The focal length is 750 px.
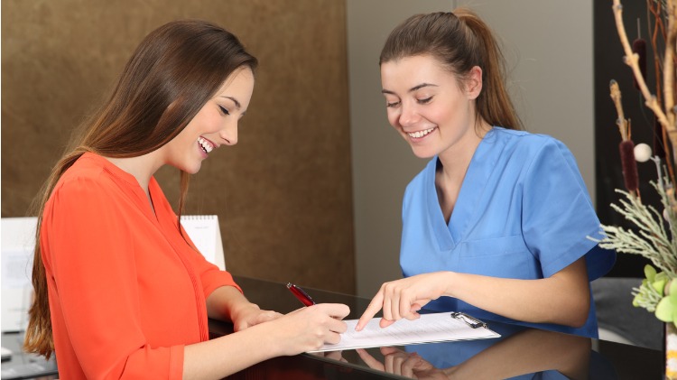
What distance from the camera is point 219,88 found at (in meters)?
1.37

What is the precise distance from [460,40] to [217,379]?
110 cm

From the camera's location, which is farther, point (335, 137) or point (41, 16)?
point (335, 137)

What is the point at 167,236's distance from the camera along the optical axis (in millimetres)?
1372

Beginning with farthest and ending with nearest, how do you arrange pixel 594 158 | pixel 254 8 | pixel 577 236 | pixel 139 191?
1. pixel 254 8
2. pixel 594 158
3. pixel 577 236
4. pixel 139 191

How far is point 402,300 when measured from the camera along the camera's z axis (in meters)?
1.29

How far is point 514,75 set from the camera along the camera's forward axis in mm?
3566

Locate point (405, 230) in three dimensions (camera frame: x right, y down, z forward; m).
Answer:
(0.18, 0.11, 2.00)

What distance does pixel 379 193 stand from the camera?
450 cm

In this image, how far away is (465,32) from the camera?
1.92 m

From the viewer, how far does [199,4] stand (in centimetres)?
394

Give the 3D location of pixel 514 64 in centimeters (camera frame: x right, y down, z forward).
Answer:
(85, -60, 359)

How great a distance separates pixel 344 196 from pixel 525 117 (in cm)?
150

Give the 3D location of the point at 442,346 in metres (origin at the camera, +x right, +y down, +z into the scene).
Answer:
(0.17, 0.25, 1.22)

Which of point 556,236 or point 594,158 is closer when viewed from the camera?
point 556,236

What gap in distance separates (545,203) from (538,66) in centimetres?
193

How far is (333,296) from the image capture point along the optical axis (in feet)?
5.81

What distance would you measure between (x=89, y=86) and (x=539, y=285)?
106 inches

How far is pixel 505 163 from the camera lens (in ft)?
5.91

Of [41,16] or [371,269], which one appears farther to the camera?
[371,269]

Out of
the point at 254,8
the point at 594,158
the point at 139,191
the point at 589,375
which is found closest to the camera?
the point at 589,375

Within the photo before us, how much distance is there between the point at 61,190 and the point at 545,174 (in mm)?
1064

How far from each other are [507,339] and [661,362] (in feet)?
0.79
